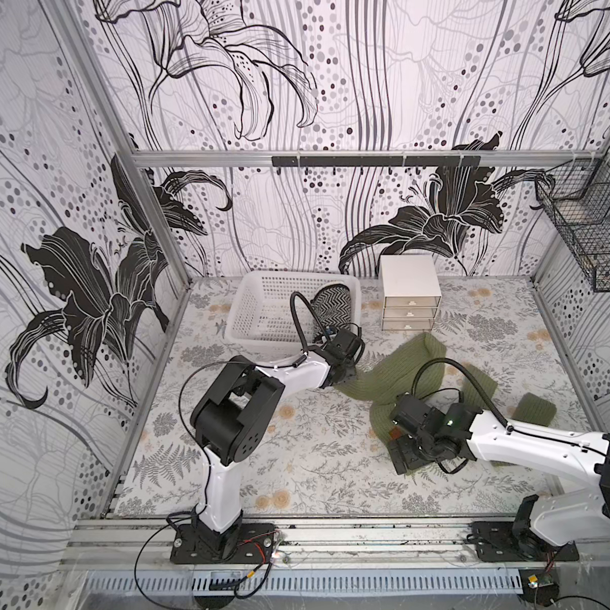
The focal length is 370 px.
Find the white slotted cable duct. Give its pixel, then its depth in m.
(324, 583), 0.715 m
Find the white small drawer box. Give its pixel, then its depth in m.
(411, 287), 1.020 m
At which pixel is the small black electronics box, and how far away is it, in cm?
(538, 585), 72.8 cm
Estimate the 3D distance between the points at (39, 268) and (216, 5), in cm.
59.5
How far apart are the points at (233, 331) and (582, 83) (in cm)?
101.4
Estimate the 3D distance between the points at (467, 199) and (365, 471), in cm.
78.3
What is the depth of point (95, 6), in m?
0.711
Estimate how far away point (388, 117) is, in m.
0.884
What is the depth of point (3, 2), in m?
0.601
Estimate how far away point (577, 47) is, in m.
0.775
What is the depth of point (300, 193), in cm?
104.0
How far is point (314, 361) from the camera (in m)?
0.681
